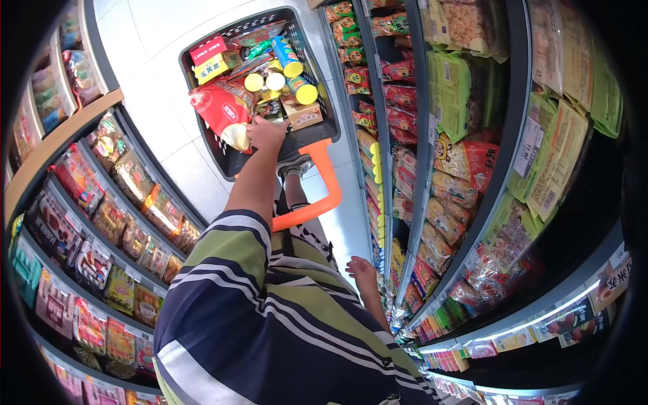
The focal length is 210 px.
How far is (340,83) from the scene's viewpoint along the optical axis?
0.979m

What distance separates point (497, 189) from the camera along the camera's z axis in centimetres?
31.8

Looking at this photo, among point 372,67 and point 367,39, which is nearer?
point 367,39

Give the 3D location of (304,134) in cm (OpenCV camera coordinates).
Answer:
(-6.2, -22.6, 65.1)

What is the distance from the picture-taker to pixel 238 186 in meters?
0.319

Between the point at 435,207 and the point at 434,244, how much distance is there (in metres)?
0.182

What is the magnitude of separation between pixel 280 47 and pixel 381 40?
36.5 centimetres

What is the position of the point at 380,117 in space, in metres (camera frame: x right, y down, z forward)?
(0.251, -0.375, 0.825)

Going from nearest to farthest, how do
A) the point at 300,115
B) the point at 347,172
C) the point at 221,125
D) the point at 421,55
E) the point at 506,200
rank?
the point at 506,200 < the point at 421,55 < the point at 221,125 < the point at 300,115 < the point at 347,172

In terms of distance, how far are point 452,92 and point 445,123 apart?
0.102 metres

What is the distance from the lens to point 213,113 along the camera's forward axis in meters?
0.520

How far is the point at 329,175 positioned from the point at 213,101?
16.45 inches

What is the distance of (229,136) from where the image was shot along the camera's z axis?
58.1 centimetres

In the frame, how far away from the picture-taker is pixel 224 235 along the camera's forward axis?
212mm

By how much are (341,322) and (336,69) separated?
110.2 centimetres

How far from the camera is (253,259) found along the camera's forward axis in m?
0.209

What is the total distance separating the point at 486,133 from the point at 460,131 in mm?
158

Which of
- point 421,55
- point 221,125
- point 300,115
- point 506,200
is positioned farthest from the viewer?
point 300,115

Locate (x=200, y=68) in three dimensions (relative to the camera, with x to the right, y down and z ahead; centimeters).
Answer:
(-38.2, -42.2, 45.9)

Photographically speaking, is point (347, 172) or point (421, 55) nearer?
point (421, 55)

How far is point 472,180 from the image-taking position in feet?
1.672

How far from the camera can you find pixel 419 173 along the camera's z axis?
2.257ft
